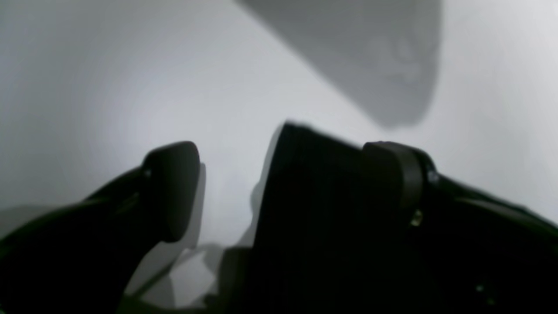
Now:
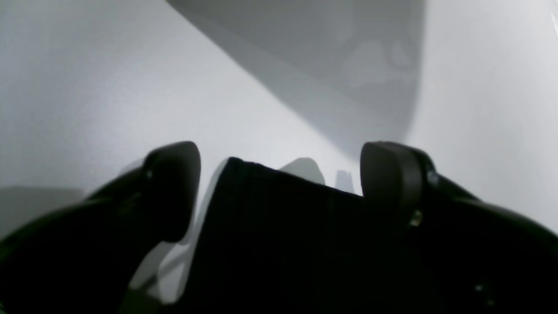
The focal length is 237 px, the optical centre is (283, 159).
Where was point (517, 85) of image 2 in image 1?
[522, 67]
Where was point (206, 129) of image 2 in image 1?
[267, 105]
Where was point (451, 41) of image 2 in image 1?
[460, 31]
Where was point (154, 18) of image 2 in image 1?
[223, 22]
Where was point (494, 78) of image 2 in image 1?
[500, 61]
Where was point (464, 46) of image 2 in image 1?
[472, 34]
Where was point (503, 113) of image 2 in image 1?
[510, 92]
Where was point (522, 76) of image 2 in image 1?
[526, 60]
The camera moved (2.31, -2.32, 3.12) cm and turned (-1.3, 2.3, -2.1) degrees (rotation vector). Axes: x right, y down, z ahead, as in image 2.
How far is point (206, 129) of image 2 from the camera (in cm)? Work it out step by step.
Same point in image 1: (267, 105)
Lens distortion: small
With the camera's turn undone = (267, 105) rotated by (1.3, -2.3, 2.1) degrees = (259, 98)
Disparity in x = 259 - 206 = 53 px
Pixels from centre = 259 - 283 = -24 px
Depth = (focal length * move right - pixels from centre * move ahead) / disparity = (237 * 2.31 - (-24) * 3.12) / 53 = (547.47 - (-74.88)) / 53 = 622.35 / 53 = 11.7 cm
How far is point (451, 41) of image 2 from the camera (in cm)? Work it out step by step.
Same point in image 1: (460, 31)
Lens distortion: small
With the camera's turn undone = (460, 31) rotated by (1.3, -2.3, 2.1) degrees = (452, 34)
Disparity in y = 34 - 41 = -7 px, too small to triangulate
Estimated depth: about 19.8 cm
